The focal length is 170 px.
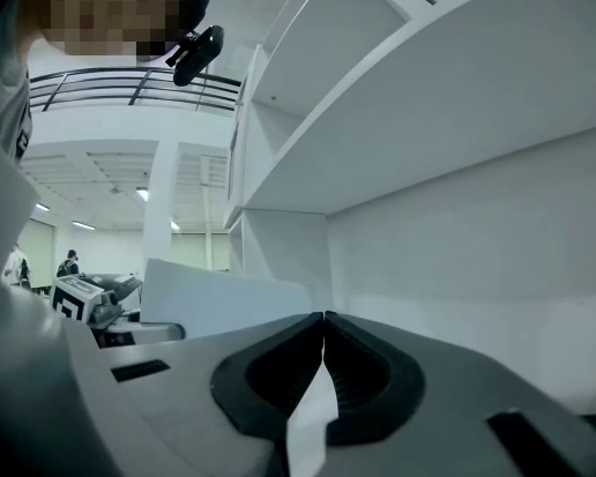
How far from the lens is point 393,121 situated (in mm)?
115

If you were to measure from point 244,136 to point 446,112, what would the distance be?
42.1cm

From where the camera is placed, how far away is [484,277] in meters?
0.168

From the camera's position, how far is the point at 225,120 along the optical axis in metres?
1.737

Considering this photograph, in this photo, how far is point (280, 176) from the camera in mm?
229

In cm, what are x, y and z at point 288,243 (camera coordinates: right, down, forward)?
(-2.4, 1.1, 41.9)

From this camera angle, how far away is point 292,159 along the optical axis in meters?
0.187

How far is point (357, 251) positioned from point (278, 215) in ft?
0.677

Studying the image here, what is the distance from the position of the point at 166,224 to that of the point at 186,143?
33.62 inches

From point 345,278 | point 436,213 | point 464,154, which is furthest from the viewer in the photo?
point 345,278

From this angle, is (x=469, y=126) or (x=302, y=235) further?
(x=302, y=235)

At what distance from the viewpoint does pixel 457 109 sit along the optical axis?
3.24 inches

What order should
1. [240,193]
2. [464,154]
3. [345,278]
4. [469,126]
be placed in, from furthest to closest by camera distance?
[345,278] → [240,193] → [464,154] → [469,126]

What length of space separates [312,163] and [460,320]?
335 millimetres

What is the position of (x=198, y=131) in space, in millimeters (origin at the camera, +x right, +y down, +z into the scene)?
(-1129, -1125, 1603)

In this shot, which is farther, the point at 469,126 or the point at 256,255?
the point at 256,255

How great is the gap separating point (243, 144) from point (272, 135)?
0.089m

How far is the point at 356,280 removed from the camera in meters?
0.407

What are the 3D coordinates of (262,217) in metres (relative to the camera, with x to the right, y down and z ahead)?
(-0.080, -0.046, 0.394)

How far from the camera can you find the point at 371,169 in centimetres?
20.8

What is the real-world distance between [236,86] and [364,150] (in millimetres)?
3006

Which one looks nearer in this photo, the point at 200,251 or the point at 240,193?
the point at 240,193

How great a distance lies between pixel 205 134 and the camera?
163.7cm
